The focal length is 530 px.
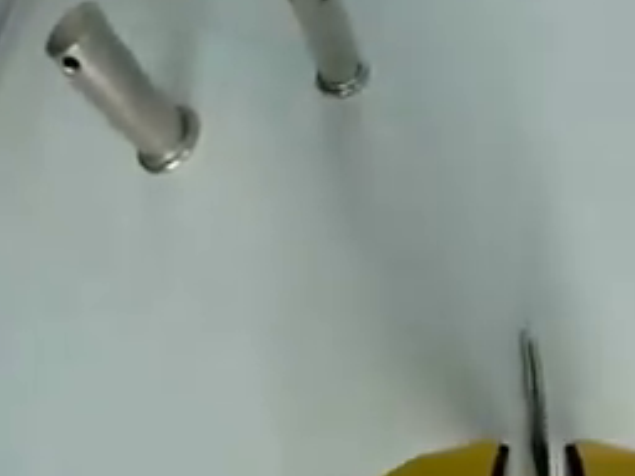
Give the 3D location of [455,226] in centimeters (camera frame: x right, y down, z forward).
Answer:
(3.7, -0.3, 13.8)

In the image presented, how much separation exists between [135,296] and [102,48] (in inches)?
2.98

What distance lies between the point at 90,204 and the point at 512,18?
0.544ft

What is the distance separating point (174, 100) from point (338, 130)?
71mm

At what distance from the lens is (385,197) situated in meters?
0.15

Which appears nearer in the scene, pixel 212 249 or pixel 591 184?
pixel 591 184

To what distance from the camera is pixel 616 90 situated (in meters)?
0.14

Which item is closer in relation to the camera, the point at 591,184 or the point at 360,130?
the point at 591,184

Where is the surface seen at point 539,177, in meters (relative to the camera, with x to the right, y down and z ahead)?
(0.061, -0.017, 0.135)

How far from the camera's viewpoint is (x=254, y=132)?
6.75 inches

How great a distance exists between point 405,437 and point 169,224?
0.10 m

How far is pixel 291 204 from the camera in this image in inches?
6.18

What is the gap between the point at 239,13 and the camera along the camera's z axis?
0.20 metres

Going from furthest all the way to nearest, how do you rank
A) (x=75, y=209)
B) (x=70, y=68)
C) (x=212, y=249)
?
(x=75, y=209), (x=212, y=249), (x=70, y=68)

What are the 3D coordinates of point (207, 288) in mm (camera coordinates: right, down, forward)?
(-34, 15, 157)

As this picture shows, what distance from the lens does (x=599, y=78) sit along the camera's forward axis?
5.48 inches

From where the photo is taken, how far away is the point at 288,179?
16.1 centimetres

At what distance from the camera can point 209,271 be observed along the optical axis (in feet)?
0.52

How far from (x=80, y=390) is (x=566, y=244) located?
0.529 ft

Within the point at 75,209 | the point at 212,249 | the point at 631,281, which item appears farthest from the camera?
the point at 75,209

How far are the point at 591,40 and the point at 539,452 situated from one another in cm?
12.8

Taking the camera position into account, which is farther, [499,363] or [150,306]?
[150,306]

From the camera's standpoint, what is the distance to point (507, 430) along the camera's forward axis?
0.380 ft
